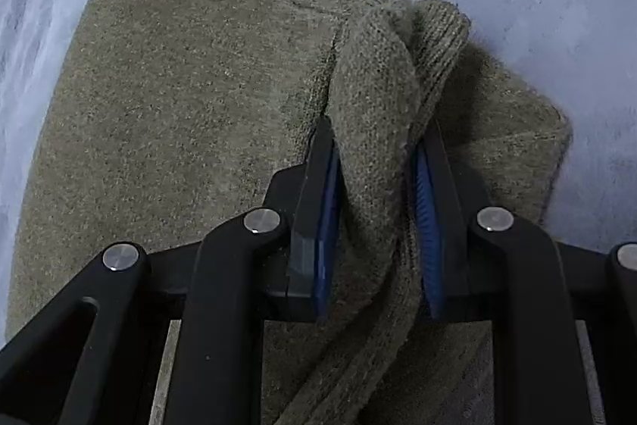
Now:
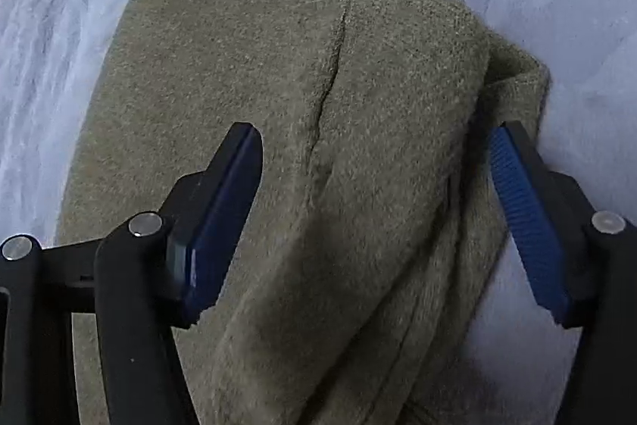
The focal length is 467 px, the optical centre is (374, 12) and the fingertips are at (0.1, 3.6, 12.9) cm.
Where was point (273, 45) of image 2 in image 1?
[258, 62]
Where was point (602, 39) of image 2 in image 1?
[636, 96]
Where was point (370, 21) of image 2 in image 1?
[369, 53]
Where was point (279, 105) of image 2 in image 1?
[262, 134]
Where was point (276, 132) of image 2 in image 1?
[258, 164]
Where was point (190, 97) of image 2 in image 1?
[160, 113]
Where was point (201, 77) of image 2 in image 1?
[173, 91]
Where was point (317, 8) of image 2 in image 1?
[308, 27]
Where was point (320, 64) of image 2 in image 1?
[306, 95]
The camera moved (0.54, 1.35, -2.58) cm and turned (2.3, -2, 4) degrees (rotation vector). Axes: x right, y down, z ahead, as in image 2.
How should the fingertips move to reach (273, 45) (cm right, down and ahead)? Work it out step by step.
Same point in image 1: (258, 62)
Lens distortion: small
Without the rotation = (258, 62) rotated by (-2.3, 2, -4) degrees = (279, 88)
Disparity in y = 88 - 45 = 43 px
Pixels from centre = 88 - 12 = 76 px
Depth = (focal length * move down - pixels from centre * move ahead) / disparity = (467 * 1.35 - 76 * (-2.58)) / 43 = (630.45 - (-196.08)) / 43 = 826.53 / 43 = 19.2 cm
Right of the camera = (x - centre x) * depth / focal length = (273 - 374) * 19.2 / 467 = -4.2 cm
Down from the camera = (y - centre y) * depth / focal length = (45 - 12) * 19.2 / 467 = 1.4 cm
Offset = (right, down, depth) - fingertips = (-4.2, 1.4, 19.2) - (0.1, 3.6, 12.9) = (-4.3, -2.2, 6.3) cm
If I closed now, would that point be between the fingertips? no
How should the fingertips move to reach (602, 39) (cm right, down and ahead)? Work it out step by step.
Same point in image 1: (636, 96)
Lens distortion: too large to triangulate
Depth by eye: about 13.7 cm
Right of the camera: about 7.3 cm
Down from the camera: about 0.9 cm
Offset = (right, down, depth) - fingertips = (7.3, 0.9, 13.7) - (0.1, 3.6, 12.9) = (7.2, -2.7, 0.8) cm
If I closed now, would that point be between the fingertips? no
